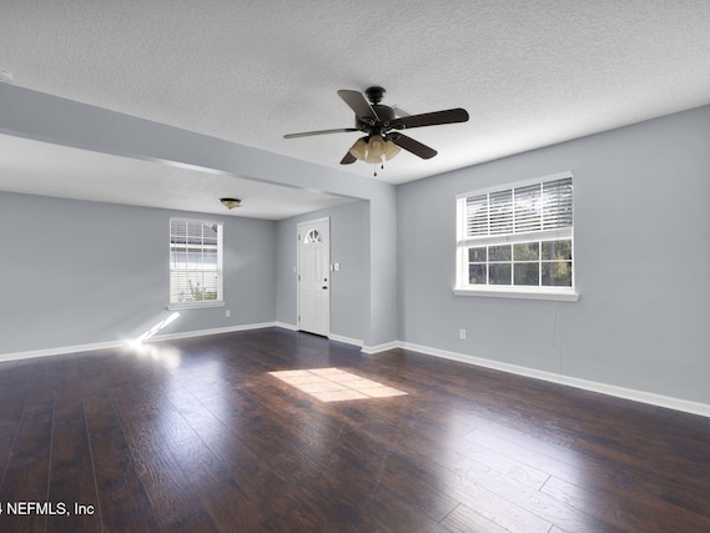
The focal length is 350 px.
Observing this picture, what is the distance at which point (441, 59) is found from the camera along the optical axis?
2170mm

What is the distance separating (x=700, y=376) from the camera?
2795 mm

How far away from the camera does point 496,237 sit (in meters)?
4.13

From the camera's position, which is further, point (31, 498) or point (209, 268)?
point (209, 268)

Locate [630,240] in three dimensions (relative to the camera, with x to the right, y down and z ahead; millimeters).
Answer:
(2488, -237, 3131)

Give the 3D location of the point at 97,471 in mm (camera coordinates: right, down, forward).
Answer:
(-1542, 1228, 2092)

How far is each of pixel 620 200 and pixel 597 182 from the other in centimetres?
27

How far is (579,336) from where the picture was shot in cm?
343

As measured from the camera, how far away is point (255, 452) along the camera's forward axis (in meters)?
2.29

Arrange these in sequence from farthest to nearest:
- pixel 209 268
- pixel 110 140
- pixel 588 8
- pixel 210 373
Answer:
pixel 209 268, pixel 210 373, pixel 110 140, pixel 588 8

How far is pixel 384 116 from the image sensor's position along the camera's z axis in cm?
241

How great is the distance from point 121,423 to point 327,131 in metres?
2.73

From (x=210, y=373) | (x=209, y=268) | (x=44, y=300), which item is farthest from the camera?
(x=209, y=268)

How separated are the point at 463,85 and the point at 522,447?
2.52m

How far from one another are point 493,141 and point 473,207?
1033mm

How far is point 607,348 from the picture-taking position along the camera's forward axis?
3257 mm

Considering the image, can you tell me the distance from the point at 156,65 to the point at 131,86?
15.5 inches

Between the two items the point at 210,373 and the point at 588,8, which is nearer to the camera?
the point at 588,8

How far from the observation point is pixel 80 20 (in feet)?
5.95

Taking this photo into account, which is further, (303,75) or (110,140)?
(110,140)

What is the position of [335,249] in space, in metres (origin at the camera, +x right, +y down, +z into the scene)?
(-0.35, -0.31, 6.14)

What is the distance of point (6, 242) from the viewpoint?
4.86 metres

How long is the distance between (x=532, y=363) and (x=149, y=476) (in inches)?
141
